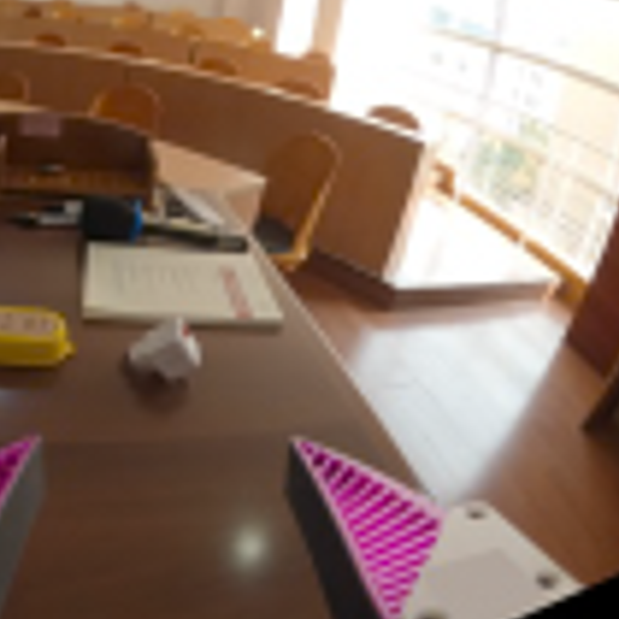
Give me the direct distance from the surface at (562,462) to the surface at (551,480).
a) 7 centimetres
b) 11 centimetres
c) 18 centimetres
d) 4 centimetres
c
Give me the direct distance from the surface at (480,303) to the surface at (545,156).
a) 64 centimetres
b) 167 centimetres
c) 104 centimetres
b
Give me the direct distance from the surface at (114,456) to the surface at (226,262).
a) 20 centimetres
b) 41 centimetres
b
